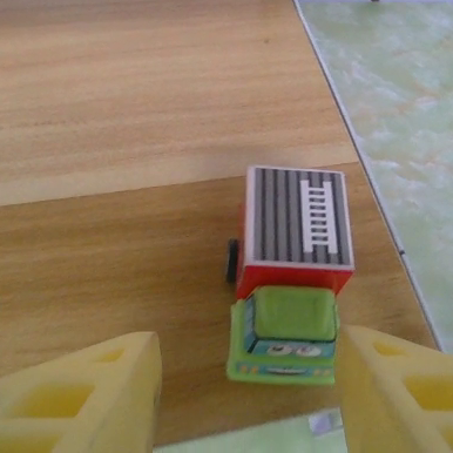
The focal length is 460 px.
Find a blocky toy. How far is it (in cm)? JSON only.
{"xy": [290, 264], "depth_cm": 10.8}
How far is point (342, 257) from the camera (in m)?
0.11
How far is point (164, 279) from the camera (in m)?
0.14
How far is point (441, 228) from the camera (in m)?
0.34
